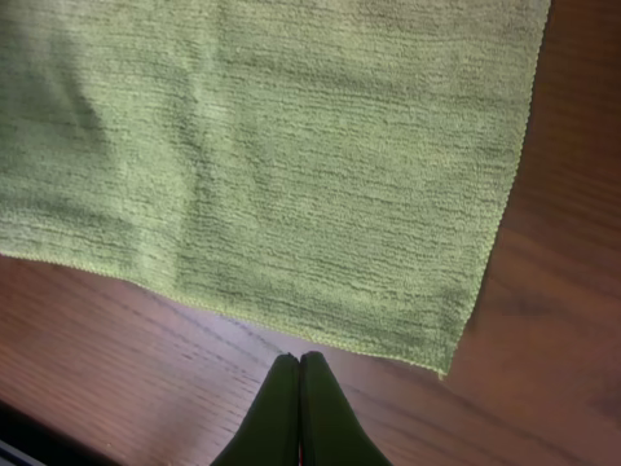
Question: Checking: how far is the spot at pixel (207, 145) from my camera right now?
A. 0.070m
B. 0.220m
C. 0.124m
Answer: B.

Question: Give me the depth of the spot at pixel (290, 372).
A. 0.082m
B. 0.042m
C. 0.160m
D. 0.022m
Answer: A.

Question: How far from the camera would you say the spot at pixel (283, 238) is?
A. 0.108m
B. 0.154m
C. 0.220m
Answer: C.

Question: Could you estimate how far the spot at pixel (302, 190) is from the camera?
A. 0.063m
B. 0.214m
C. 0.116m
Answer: B.

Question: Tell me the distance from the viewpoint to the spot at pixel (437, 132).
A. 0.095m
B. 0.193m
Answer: B.

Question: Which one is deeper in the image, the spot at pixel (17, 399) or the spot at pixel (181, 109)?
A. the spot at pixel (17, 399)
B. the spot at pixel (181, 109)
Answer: A.

